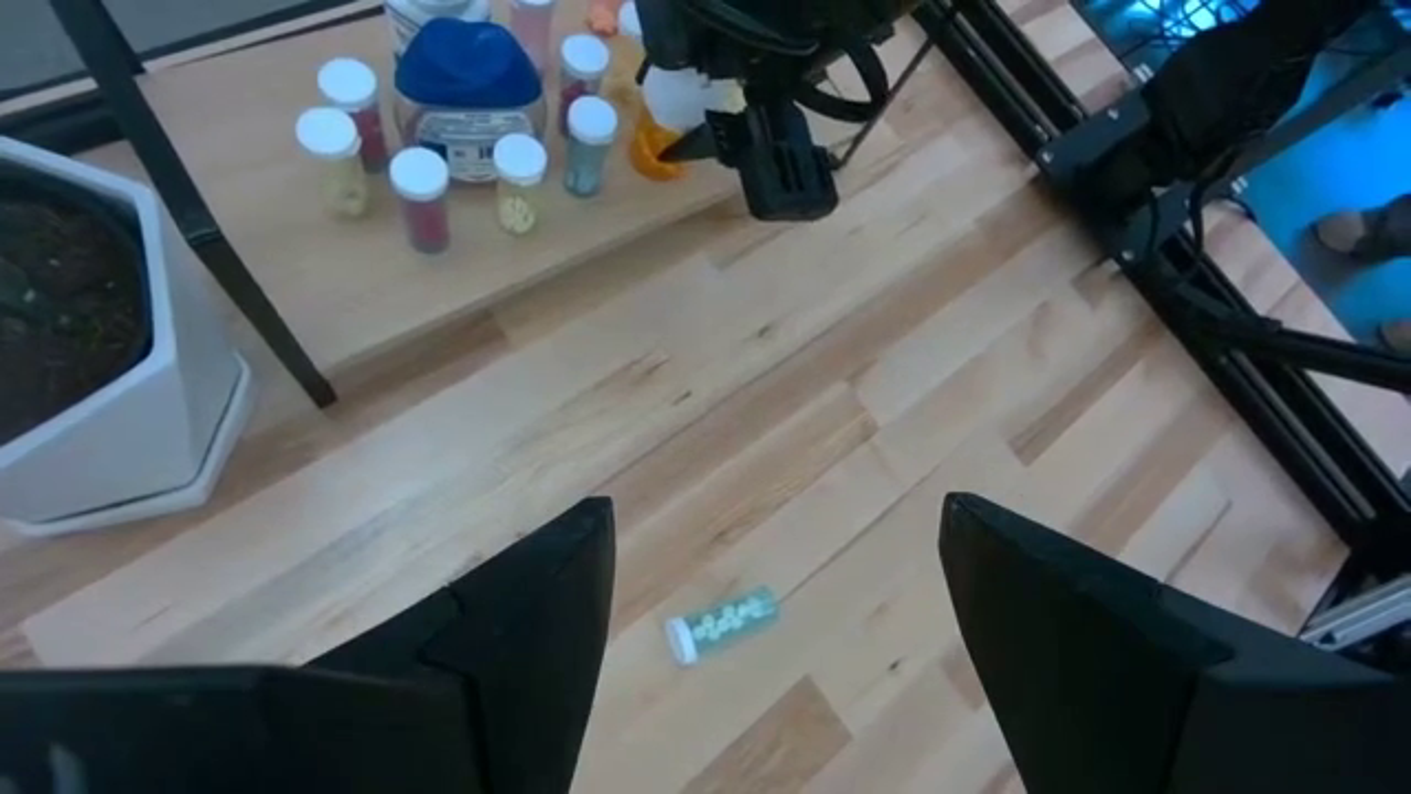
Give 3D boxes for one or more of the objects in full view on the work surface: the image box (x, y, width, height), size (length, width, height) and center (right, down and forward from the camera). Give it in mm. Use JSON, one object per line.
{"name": "teal glitter vial", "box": [666, 587, 112, 79], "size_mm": [67, 27, 22], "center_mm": [11, 132, 413]}

